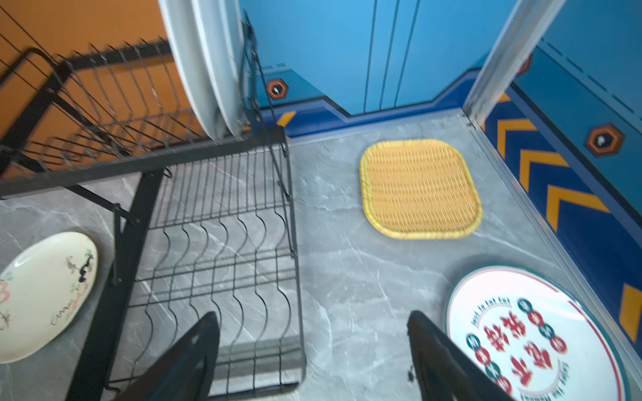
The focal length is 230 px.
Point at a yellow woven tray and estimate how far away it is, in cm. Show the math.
Location: (422, 202)
Edges: (362, 193), (475, 187)
Size in the image = sqrt((475 - 362)**2 + (193 - 187)**2) = 113 px
True size ~ 20.2 cm
Distance from the camera = focal length * true size / size in the image = 230 * 20.2 / 113 = 41.1 cm
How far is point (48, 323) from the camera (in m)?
0.378
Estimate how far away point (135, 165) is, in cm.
20.9
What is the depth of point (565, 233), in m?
0.401
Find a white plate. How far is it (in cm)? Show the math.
Location: (47, 279)
Edges: (48, 237), (48, 341)
Size in the image = 341 - 237 = 104 px
True size ~ 19.0 cm
Distance from the camera = focal length * true size / size in the image = 230 * 19.0 / 104 = 42.0 cm
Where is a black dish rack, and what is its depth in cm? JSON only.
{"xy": [206, 237], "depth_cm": 43.4}
